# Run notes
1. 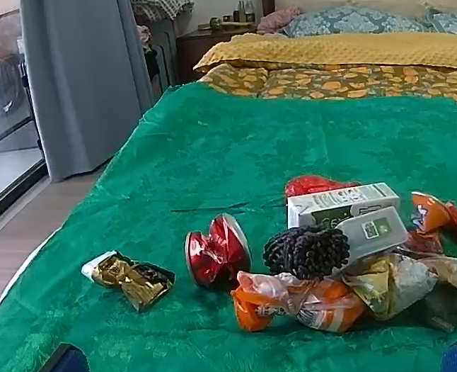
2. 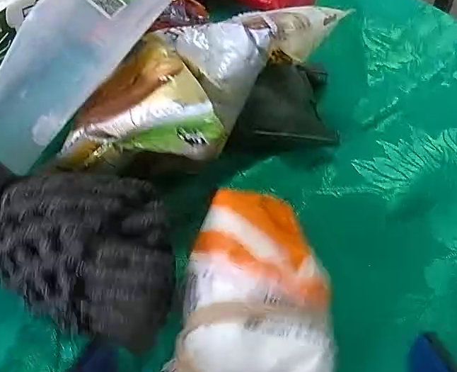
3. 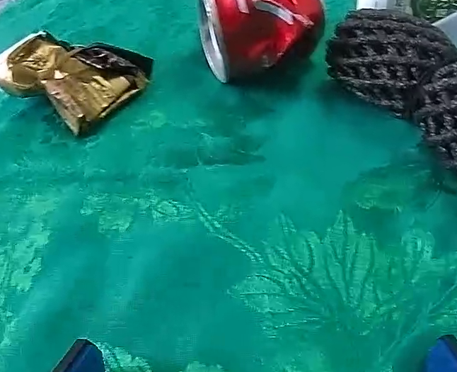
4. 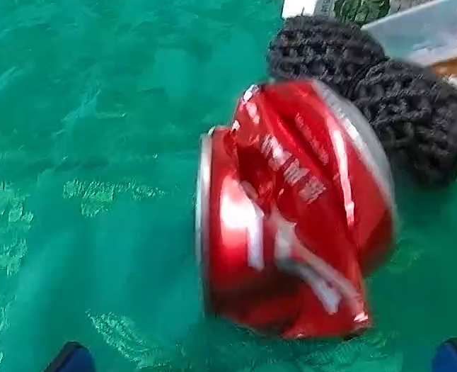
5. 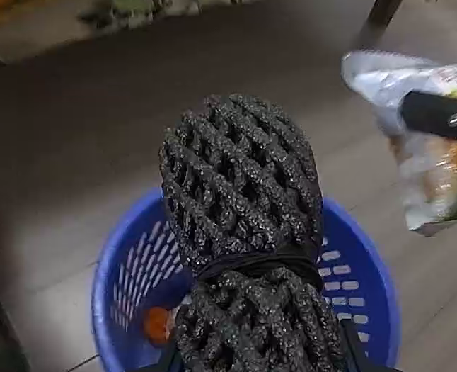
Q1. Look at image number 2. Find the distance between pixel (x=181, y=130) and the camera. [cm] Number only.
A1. 14

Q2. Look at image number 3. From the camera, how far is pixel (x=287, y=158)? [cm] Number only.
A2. 17

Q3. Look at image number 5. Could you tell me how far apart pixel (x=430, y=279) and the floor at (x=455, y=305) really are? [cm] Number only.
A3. 7

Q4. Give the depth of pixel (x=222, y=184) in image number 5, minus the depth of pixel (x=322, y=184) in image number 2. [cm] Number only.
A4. -6

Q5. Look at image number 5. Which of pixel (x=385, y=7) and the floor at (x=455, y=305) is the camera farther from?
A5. pixel (x=385, y=7)

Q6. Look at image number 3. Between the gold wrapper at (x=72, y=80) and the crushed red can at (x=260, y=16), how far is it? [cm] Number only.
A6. 9

